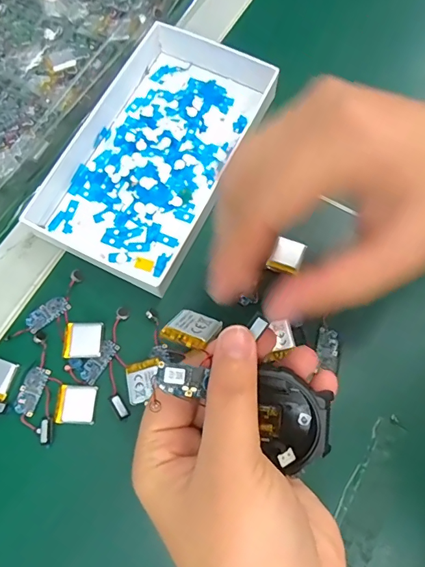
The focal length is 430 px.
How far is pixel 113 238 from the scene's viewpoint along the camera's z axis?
0.281 meters

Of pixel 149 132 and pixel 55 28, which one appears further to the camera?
pixel 55 28

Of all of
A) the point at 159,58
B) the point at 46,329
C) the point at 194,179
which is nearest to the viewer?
the point at 46,329

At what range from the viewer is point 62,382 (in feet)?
0.833

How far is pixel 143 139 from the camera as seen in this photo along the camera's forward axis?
30.0 cm

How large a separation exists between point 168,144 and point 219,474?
0.740 feet

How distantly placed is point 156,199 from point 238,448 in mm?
184

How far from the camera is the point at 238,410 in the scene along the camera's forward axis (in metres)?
0.157

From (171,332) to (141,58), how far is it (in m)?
0.226

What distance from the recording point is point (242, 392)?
160 millimetres

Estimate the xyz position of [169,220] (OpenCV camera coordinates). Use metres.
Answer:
(-0.028, -0.042, 0.284)

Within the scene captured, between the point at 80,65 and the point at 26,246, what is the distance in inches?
5.72

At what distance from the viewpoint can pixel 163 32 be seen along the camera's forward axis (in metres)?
0.306

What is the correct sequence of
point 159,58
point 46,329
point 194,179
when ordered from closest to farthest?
point 46,329, point 194,179, point 159,58

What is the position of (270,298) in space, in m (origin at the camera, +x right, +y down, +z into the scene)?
(0.022, 0.006, 0.164)

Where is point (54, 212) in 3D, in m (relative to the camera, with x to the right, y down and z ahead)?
(-0.107, -0.048, 0.287)

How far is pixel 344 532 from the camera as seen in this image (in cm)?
22.6

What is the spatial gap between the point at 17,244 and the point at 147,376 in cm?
12.8

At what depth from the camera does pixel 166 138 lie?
0.300 meters

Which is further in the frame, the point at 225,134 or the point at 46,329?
the point at 225,134

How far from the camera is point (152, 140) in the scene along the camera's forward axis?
30.0 centimetres

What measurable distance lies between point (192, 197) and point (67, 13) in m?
0.190
